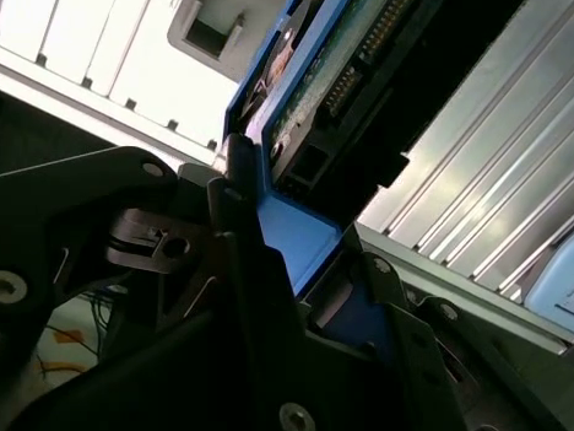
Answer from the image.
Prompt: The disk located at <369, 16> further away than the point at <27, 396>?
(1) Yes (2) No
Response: 1

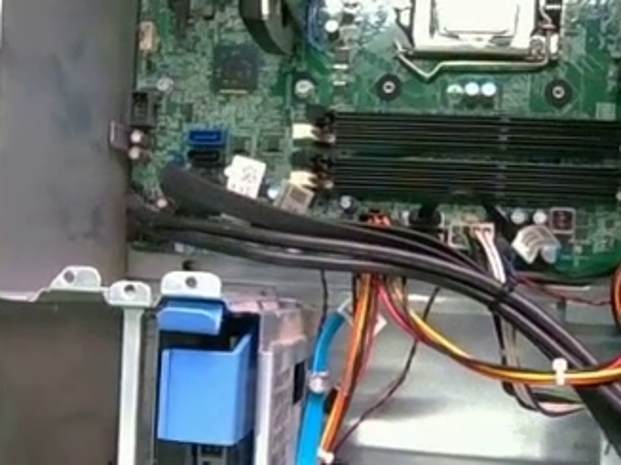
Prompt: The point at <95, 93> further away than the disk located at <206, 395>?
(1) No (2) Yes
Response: 2

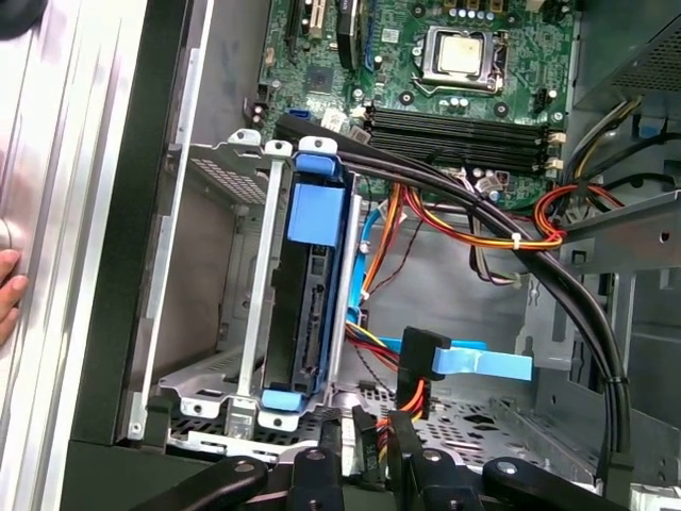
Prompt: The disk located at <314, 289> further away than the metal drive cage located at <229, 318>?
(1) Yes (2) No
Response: 2

